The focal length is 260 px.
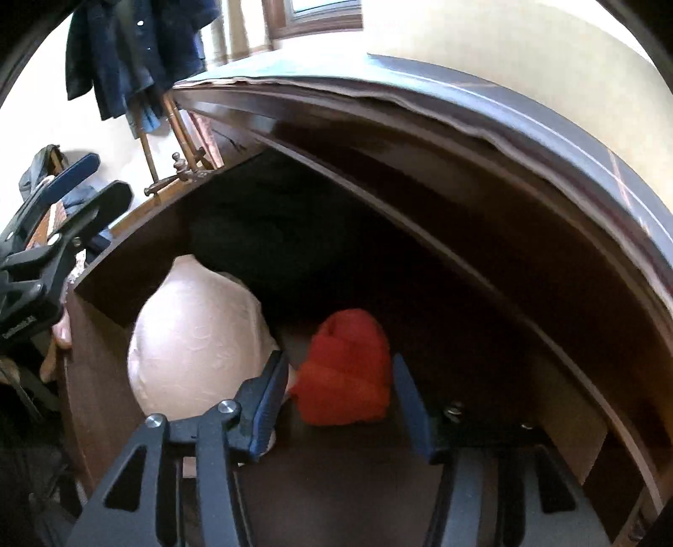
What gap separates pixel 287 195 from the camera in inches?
6.91

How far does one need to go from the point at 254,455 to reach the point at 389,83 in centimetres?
12.2

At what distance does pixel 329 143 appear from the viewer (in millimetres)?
98

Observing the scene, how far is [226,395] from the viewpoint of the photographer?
117mm

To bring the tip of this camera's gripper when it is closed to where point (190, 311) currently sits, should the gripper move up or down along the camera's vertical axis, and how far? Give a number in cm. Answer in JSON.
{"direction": "up", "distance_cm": 2.5}

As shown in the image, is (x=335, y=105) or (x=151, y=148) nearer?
(x=335, y=105)

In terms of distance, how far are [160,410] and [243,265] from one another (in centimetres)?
10.9

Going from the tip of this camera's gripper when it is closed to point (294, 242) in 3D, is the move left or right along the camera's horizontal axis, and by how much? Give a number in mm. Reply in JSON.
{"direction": "left", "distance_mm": 32}

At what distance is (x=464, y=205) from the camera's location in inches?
2.66

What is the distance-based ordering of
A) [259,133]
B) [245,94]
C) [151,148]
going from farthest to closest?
[151,148] → [259,133] → [245,94]

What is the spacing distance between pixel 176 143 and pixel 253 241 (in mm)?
1369

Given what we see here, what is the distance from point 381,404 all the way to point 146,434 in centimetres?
11.0

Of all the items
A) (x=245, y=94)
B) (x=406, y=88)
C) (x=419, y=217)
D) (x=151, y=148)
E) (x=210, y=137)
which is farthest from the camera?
(x=151, y=148)

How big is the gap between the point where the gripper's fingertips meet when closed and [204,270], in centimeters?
10.1

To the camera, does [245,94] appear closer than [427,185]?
No

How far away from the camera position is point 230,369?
0.405ft

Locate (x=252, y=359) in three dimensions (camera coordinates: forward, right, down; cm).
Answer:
(13.5, -4.9, 3.9)

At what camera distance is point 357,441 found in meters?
0.136

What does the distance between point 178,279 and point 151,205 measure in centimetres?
155.6

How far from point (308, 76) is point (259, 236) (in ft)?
0.368

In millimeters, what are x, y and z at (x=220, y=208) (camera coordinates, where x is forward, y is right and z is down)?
(179, -93, -63)

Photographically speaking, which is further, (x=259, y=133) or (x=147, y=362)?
(x=259, y=133)

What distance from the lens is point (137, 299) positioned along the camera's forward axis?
200 mm

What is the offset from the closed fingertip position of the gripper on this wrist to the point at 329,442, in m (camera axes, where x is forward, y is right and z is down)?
(0.008, -0.007, 0.056)

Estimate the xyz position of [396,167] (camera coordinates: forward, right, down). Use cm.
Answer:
(8.0, 1.9, -4.2)

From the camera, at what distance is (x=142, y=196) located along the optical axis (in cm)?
114.0

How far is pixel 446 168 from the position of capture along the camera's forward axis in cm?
6.2
